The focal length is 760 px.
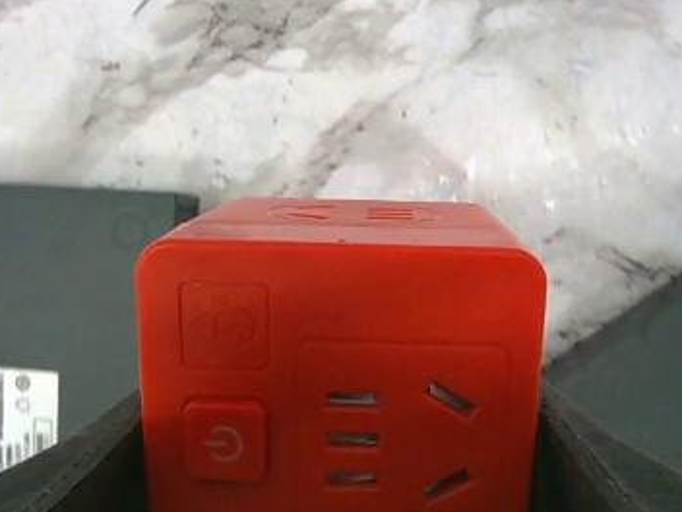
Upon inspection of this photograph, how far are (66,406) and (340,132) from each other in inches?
4.86

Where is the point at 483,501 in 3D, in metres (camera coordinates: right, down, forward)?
(0.021, 0.036, 0.109)

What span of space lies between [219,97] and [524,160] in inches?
4.05

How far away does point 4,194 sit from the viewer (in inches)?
9.46

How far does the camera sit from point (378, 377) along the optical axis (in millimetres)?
106

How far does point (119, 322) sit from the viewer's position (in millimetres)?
237

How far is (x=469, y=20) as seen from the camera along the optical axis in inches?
9.83

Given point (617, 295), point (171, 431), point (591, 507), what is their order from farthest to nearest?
point (617, 295), point (171, 431), point (591, 507)

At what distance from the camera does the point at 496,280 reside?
10.2cm

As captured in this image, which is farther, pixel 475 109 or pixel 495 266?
pixel 475 109

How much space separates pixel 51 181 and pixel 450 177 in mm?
135

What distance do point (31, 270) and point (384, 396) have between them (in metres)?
0.17

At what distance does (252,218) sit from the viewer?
0.13 meters

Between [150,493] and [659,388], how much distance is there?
0.543ft

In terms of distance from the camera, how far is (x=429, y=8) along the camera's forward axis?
25.1 centimetres

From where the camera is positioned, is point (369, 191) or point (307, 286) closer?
point (307, 286)

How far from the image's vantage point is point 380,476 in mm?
109

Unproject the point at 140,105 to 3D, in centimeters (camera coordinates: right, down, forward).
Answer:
(-6.7, -5.0, 26.1)

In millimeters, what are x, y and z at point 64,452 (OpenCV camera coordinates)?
(-38, 27, 104)

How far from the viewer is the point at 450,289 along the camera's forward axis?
0.10 meters

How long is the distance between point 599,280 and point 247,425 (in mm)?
172

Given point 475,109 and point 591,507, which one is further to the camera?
point 475,109

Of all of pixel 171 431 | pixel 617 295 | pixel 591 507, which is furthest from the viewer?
pixel 617 295
